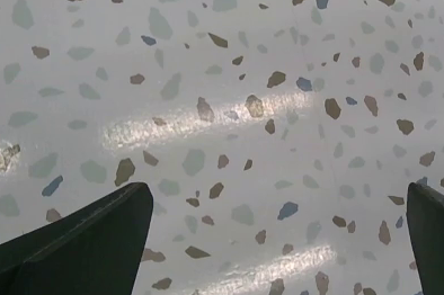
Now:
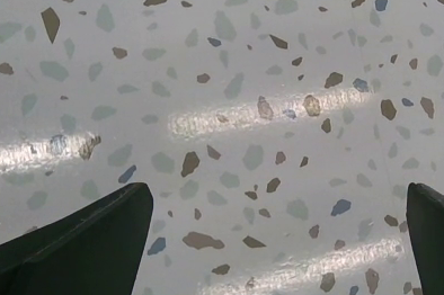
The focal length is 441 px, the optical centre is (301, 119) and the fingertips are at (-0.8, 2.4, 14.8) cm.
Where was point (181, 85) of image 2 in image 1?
[112, 87]
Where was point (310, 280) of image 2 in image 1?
[258, 289]
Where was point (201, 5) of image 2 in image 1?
[132, 1]
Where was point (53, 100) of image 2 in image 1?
out of view
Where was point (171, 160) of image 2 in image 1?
[103, 168]
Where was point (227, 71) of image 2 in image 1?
[163, 71]
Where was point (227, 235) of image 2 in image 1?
[167, 247]
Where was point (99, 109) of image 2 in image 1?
[18, 115]
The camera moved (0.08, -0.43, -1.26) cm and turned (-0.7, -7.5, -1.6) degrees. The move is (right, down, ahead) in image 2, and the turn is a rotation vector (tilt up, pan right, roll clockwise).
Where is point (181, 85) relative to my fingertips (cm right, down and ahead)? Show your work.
Match in image 1: (112, 87)
Lens distortion: small
Without the rotation = (112, 87) rotated by (0.7, 7.5, 1.6) degrees = (178, 79)
Shift in y = 79 - 85 = -6 px, too small to triangulate
Estimated depth ≈ 34.5 cm
Right of the camera = (x - centre x) × depth / focal length = (181 - 301) × 34.5 / 441 = -9.4 cm
Down from the camera = (y - centre y) × depth / focal length = (85 - 119) × 34.5 / 441 = -2.7 cm
Offset = (right, down, depth) - fingertips = (-9.4, -2.7, 34.5) - (-0.8, 2.4, 14.8) = (-8.6, -5.1, 19.7) cm
Would the fingertips close on that exact spot? no
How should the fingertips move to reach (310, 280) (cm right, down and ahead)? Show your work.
Match in image 1: (258, 289)
Lens distortion: small
Without the rotation = (258, 289) rotated by (0.7, 7.5, 1.6) degrees = (311, 282)
Shift in y = 282 - 280 = 2 px, too small to triangulate
Estimated depth ≈ 35.2 cm
Right of the camera ≈ 0.7 cm
Down from the camera ≈ 13.0 cm
Offset = (right, down, depth) - fingertips = (0.7, 13.0, 35.2) - (-0.8, 2.4, 14.8) = (1.5, 10.6, 20.4) cm
Would the fingertips close on that exact spot? no
